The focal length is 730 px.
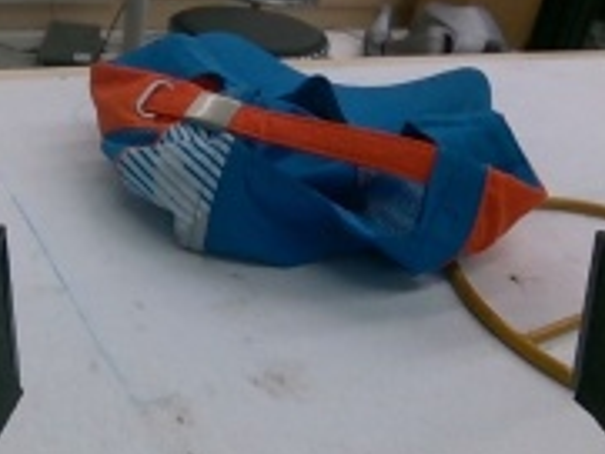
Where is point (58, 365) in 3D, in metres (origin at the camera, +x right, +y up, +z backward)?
(-0.072, -0.041, -0.207)

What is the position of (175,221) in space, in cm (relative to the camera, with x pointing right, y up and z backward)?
(-4.8, 0.2, -27.1)

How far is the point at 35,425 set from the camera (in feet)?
0.609

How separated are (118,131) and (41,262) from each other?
0.232 feet

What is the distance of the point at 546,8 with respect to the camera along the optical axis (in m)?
1.538

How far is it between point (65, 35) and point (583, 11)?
5.185 ft

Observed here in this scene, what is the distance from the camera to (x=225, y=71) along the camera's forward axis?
1.144ft

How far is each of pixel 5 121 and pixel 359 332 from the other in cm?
20.9

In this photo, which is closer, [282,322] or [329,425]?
[329,425]

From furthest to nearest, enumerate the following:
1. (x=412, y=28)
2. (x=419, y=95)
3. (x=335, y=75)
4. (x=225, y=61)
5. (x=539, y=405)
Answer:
1. (x=412, y=28)
2. (x=335, y=75)
3. (x=419, y=95)
4. (x=225, y=61)
5. (x=539, y=405)

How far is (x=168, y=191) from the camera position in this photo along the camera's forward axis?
26.5 cm

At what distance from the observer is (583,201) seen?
14.64 inches

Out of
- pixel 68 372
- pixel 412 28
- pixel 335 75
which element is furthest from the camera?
pixel 412 28

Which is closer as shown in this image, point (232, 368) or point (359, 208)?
point (232, 368)

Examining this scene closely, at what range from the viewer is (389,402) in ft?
0.732

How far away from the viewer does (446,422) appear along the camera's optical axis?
0.221 metres

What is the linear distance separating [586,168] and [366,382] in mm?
256

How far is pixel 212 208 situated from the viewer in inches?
10.35

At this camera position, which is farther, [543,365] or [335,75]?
[335,75]

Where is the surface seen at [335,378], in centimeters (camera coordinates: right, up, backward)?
(1.0, -4.7, -22.7)

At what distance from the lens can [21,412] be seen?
0.188m

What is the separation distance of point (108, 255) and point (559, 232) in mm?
209

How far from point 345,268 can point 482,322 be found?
0.177 feet
